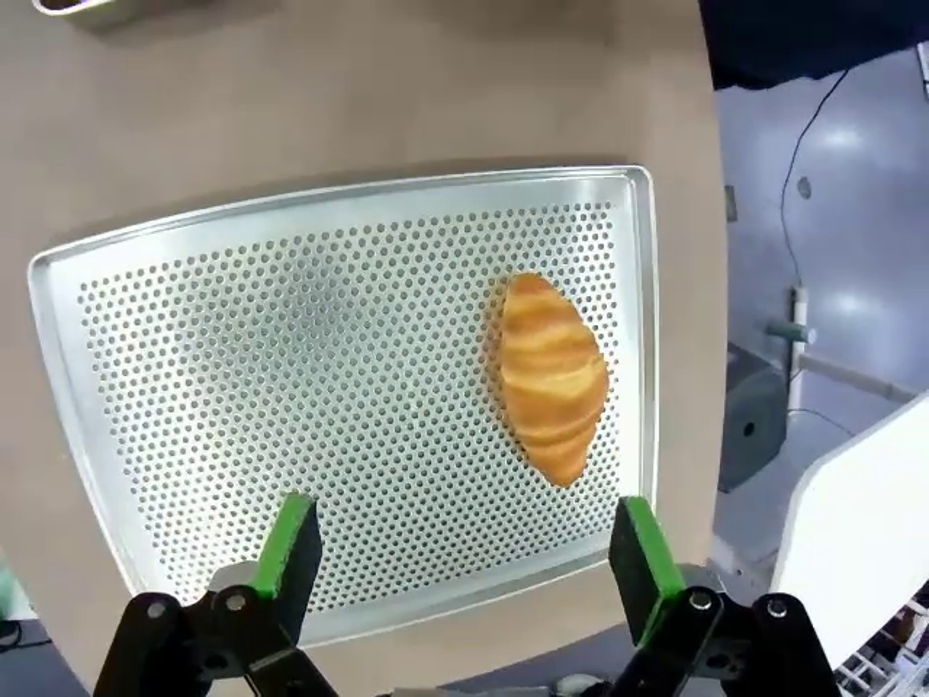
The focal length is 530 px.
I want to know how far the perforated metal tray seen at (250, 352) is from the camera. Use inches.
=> 11.5
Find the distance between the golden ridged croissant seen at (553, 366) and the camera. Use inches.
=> 12.0
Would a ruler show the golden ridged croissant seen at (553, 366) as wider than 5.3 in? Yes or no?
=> No
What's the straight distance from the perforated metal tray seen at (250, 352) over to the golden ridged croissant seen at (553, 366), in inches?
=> 7.0
